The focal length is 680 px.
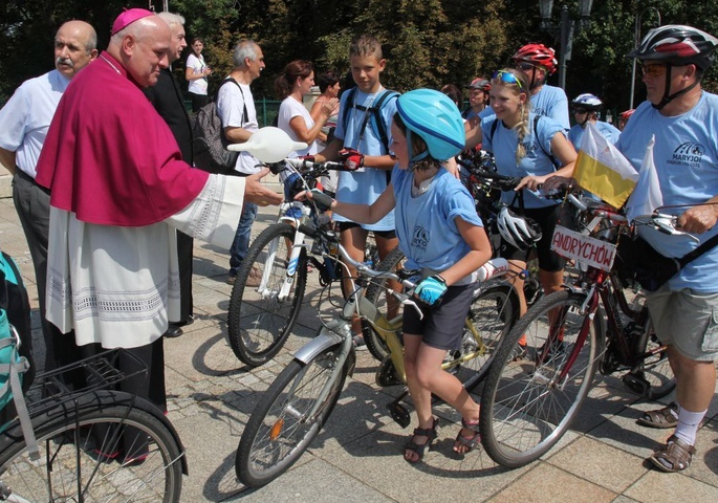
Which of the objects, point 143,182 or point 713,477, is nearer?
point 143,182

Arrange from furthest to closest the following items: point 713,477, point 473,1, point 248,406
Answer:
1. point 473,1
2. point 248,406
3. point 713,477

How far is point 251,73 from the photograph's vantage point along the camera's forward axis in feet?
19.0

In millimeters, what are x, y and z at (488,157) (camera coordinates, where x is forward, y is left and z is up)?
(6015, -1157, 835)

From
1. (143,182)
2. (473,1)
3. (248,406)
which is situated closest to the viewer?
(143,182)

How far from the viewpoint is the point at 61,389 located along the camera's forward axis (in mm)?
2239

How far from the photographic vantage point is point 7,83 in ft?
113

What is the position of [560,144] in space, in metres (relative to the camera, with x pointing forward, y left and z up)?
(4.00, -1.19, 0.64)

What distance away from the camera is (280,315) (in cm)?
469

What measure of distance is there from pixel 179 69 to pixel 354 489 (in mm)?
25777

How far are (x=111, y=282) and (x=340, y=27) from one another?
27.6 metres

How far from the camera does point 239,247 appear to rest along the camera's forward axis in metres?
6.33

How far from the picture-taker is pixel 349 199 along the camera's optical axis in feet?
15.4

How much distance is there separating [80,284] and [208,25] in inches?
987

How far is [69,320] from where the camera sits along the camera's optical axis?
9.48 feet

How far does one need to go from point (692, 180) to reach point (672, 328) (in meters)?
0.73

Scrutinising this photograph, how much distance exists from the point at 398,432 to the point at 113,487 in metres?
1.50

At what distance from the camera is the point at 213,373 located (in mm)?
4244

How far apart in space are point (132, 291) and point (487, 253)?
1.50 m

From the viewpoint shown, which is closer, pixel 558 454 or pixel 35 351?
pixel 558 454

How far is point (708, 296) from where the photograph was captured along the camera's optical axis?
313cm

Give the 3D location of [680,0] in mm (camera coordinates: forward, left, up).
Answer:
(29374, -14095, 10995)

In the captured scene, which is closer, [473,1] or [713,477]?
[713,477]
